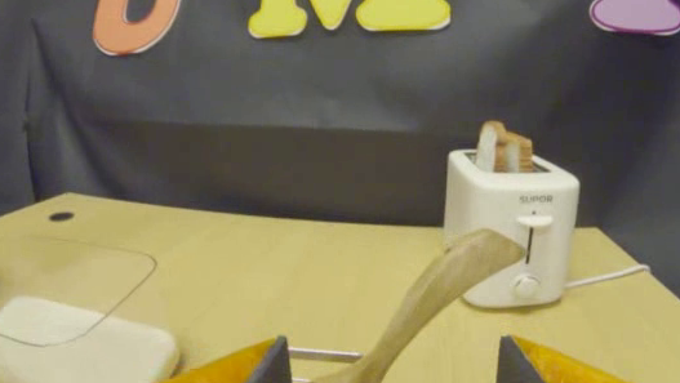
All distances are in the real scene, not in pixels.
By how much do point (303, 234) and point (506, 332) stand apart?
0.380m

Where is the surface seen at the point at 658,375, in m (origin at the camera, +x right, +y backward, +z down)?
(0.283, -0.268, 0.194)

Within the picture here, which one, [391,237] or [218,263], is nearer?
[218,263]

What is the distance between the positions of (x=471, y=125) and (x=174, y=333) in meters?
0.501

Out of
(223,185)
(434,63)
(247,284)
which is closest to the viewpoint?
(247,284)

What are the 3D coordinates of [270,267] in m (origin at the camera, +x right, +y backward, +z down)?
(-0.094, -0.556, 0.114)

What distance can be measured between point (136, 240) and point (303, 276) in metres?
0.318

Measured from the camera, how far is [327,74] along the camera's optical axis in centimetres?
65.2

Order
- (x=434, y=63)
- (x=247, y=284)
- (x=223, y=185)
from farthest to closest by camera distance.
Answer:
1. (x=223, y=185)
2. (x=434, y=63)
3. (x=247, y=284)

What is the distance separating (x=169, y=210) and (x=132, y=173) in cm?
15.5

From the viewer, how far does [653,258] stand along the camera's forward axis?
0.547 meters

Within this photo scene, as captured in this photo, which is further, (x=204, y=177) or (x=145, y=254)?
(x=204, y=177)

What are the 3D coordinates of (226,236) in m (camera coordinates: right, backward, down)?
(-0.186, -0.673, 0.082)

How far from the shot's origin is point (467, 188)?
17.12 inches

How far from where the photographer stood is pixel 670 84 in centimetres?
47.1

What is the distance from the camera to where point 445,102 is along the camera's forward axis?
1.957ft

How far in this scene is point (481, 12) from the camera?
53.9 cm

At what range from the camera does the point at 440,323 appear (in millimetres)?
412

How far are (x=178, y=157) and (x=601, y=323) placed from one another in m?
0.772

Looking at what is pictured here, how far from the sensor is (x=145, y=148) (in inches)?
32.50

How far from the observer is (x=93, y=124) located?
86.7 centimetres

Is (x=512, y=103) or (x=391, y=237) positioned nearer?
(x=512, y=103)

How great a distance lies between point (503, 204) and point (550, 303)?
15.5cm
